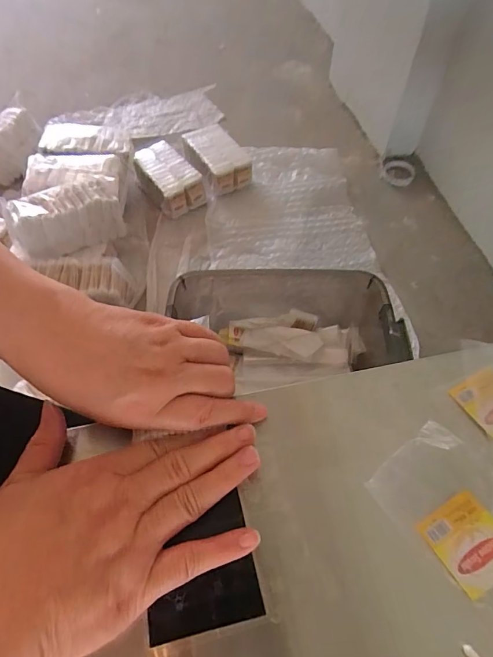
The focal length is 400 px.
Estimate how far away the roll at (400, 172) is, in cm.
113.2
